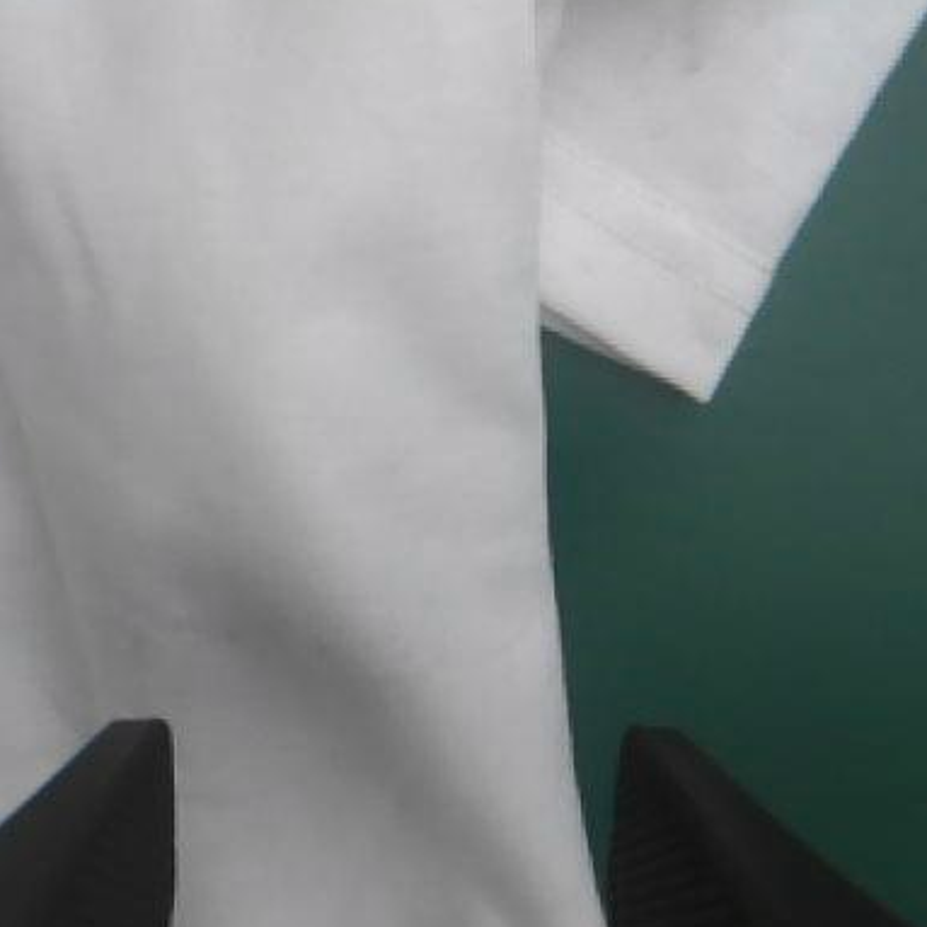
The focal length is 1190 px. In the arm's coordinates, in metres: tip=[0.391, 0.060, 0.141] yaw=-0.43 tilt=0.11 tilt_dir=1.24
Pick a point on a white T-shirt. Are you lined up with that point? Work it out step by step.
White T-shirt: at (76, 371)
Where the gripper would land: (395, 644)
Error right in the picture ≈ -0.043 m
Error up in the picture ≈ 0.037 m
Picture right, in the arm's axes = (cos(yaw), sin(yaw)) = (cos(-0.43), sin(-0.43)) = (0.909, -0.417)
Picture up, in the arm's axes = (-sin(yaw), cos(yaw)) = (0.417, 0.909)
Move = error right * picture right + error up * picture up = -0.043 * (0.909, -0.417) + 0.037 * (0.417, 0.909) = (-0.024, 0.052) m
New position = tip + move = (0.391, 0.060) + (-0.024, 0.052) = (0.367, 0.112) m
Distance to move = sqrt((-0.024)^2 + 0.052^2) = 0.057 m
Lined up (within 0.02 m)? 0.057 >= 0.02, so no
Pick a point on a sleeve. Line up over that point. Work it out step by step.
Sleeve: at (705, 93)
Where the gripper would land: (395, 644)
Error right in the picture ≈ 0.039 m
Error up in the picture ≈ 0.075 m
Picture right, in the arm's axes = (cos(yaw), sin(yaw)) = (cos(-0.43), sin(-0.43)) = (0.909, -0.417)
Picture up, in the arm's axes = (-sin(yaw), cos(yaw)) = (0.417, 0.909)
Move = error right * picture right + error up * picture up = 0.039 * (0.909, -0.417) + 0.075 * (0.417, 0.909) = (0.067, 0.052) m
New position = tip + move = (0.391, 0.060) + (0.067, 0.052) = (0.458, 0.112) m
Distance to move = sqrt(0.067^2 + 0.052^2) = 0.085 m
Lined up before moving (within 0.02 m)? 0.085 >= 0.02, so no
